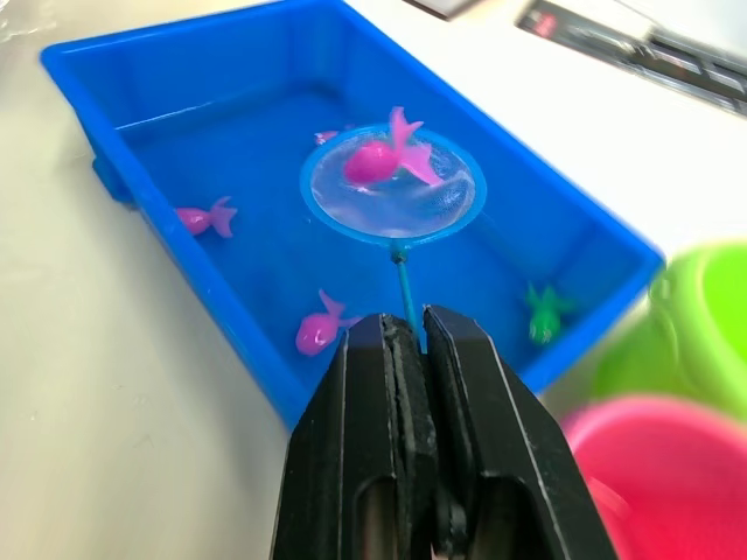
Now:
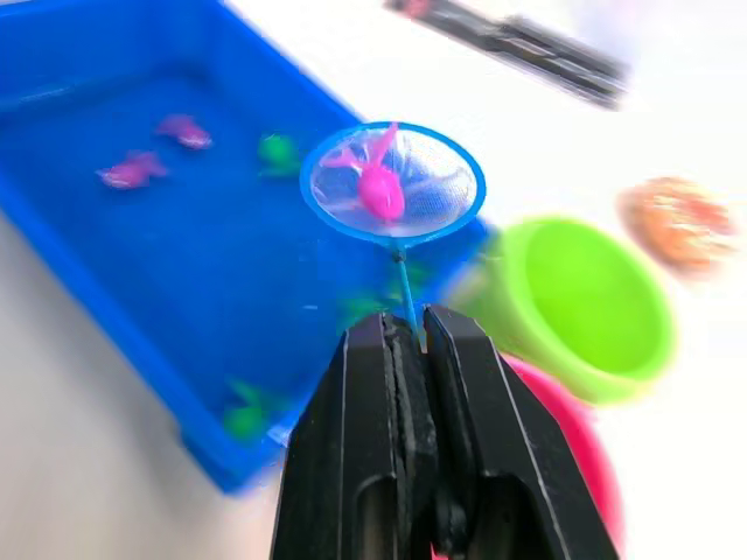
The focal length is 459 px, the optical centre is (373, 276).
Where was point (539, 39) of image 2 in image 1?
[690, 51]
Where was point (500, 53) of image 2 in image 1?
[641, 68]
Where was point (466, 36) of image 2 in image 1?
[602, 52]
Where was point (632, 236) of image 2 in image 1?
out of view
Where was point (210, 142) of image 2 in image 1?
hidden
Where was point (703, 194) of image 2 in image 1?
out of view
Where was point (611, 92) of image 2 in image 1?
out of view
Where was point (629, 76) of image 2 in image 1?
out of view
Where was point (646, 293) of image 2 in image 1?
out of view
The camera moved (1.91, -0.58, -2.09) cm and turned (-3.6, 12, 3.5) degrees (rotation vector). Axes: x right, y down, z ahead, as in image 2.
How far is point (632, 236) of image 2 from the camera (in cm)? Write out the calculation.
Same point in image 1: out of view, so can't triangulate
Depth: about 43.9 cm
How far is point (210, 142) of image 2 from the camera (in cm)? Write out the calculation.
Same point in image 1: hidden, so can't triangulate
Depth: about 31.8 cm
